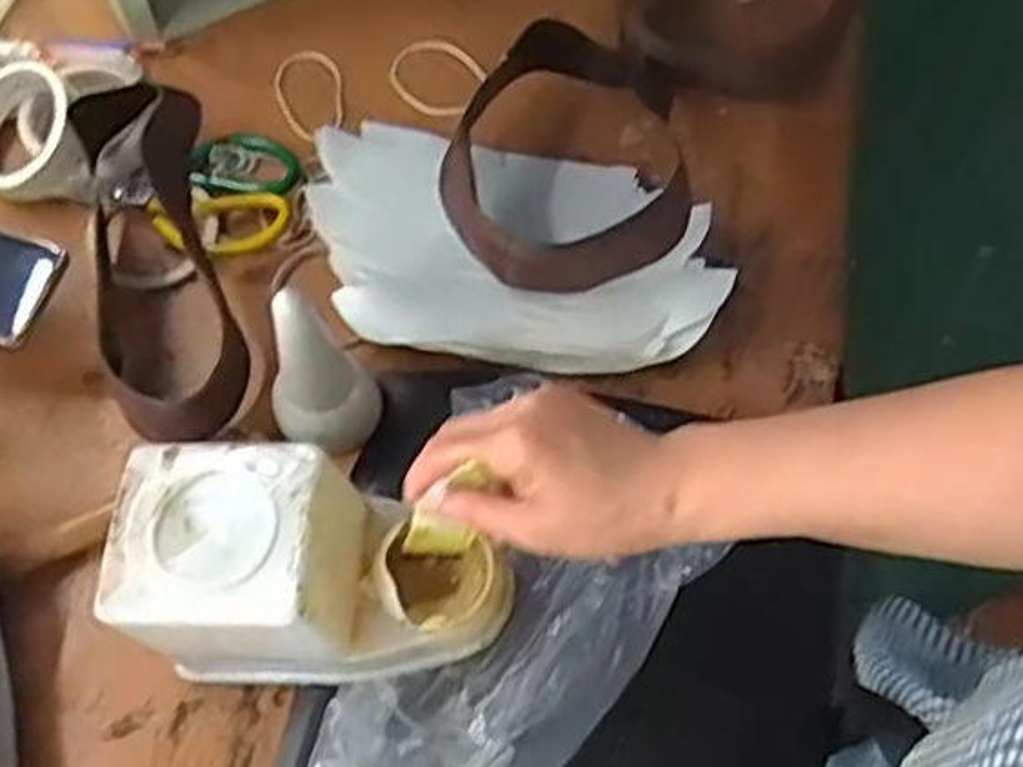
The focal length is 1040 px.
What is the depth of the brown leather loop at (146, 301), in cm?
71.4
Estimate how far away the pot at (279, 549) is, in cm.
60.6
